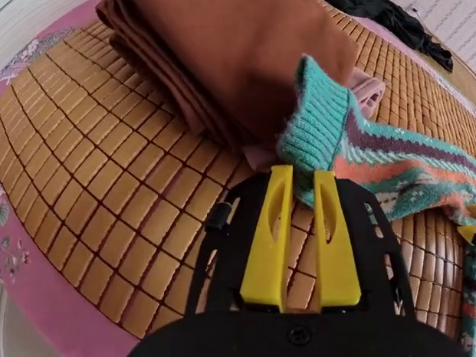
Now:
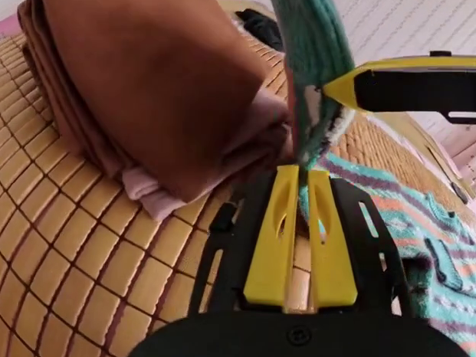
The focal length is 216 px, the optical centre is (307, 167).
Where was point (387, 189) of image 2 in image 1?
[455, 162]
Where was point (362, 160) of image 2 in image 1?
[435, 132]
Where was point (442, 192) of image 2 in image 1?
out of view
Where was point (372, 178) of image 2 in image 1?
[443, 151]
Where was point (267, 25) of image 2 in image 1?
out of view
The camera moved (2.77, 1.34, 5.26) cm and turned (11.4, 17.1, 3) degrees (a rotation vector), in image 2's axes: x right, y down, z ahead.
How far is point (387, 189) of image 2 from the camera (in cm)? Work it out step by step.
Match in image 1: (455, 162)
Lens distortion: too large to triangulate
Estimated depth ≈ 39.8 cm
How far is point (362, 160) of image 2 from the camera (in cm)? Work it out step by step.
Match in image 1: (435, 132)
Lens distortion: too large to triangulate
Estimated depth ≈ 48.8 cm
